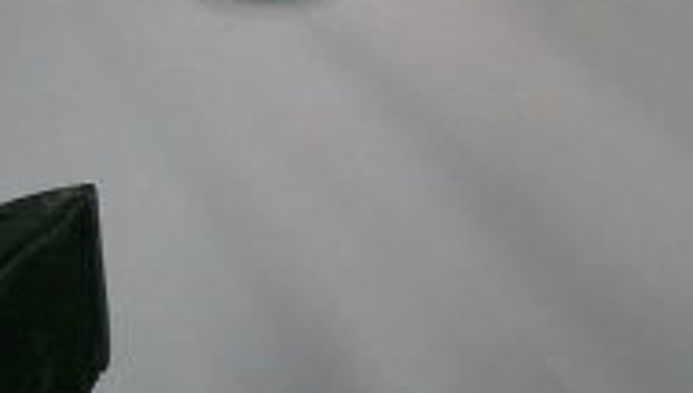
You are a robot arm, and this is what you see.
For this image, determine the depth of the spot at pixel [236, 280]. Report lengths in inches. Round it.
7 inches
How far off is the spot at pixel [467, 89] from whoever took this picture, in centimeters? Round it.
19 centimeters
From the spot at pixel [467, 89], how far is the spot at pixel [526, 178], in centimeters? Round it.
3 centimeters
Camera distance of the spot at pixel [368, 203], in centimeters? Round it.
17 centimeters
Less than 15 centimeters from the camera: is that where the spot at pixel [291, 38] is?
no
